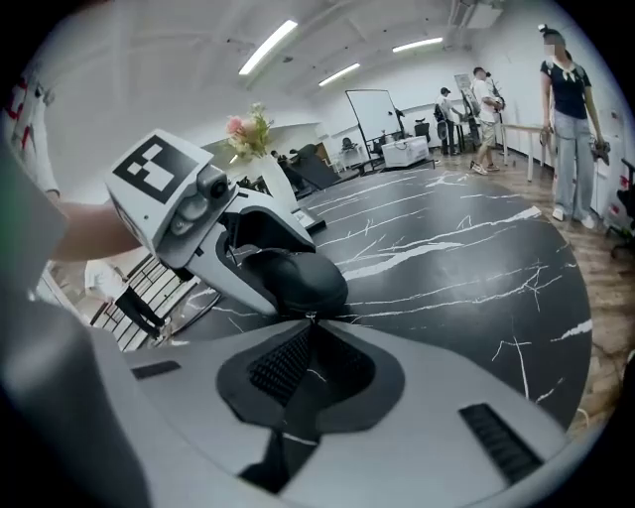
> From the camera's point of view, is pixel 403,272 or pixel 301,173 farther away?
pixel 301,173
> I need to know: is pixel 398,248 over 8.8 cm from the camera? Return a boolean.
true
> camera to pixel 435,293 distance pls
~11.6 cm
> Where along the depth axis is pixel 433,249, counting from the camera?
~15.5 cm
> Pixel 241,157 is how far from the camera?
~37.1 cm
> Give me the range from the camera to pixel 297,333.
~9.1 cm
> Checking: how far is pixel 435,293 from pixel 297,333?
~12.7 cm
